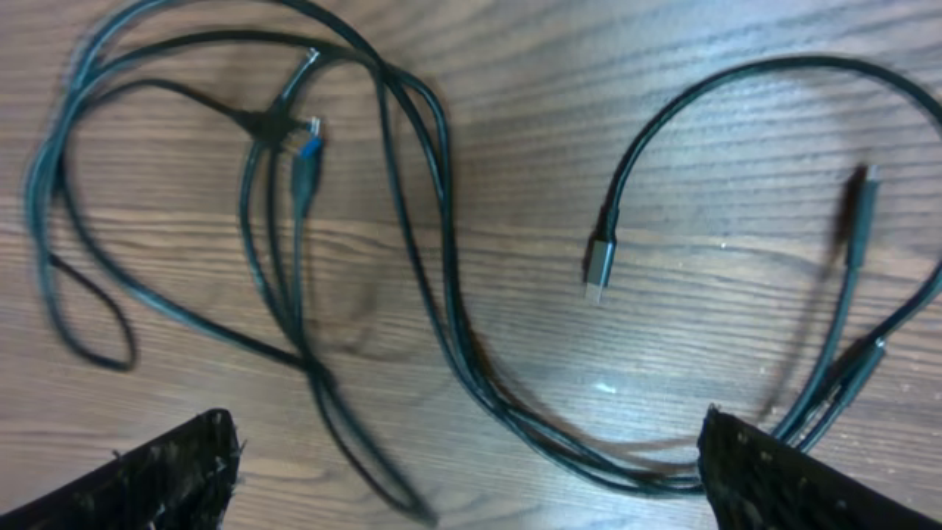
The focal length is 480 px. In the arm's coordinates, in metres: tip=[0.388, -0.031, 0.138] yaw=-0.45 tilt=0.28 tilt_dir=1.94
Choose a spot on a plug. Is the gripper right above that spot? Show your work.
Plug: pixel (598, 265)
Spot straight below the gripper: (532, 256)
Error right in the image ≈ 0.030 m
Error up in the image ≈ -0.001 m
Image right, in the arm's axes = (cos(yaw), sin(yaw)) = (cos(-0.45), sin(-0.45)) = (0.900, -0.435)
Image up, in the arm's axes = (-sin(yaw), cos(yaw)) = (0.435, 0.900)
Move = error right × image right + error up × image up = 0.030 × (0.900, -0.435) + (-0.001) × (0.435, 0.900) = (0.027, -0.014) m
New position = tip + move = (0.388, -0.031) + (0.027, -0.014) = (0.415, -0.045) m
Distance to move = √(0.027² + (-0.014)²) = 0.030 m
Lined up (within 0.02 m)? 0.030 ≥ 0.02, so no
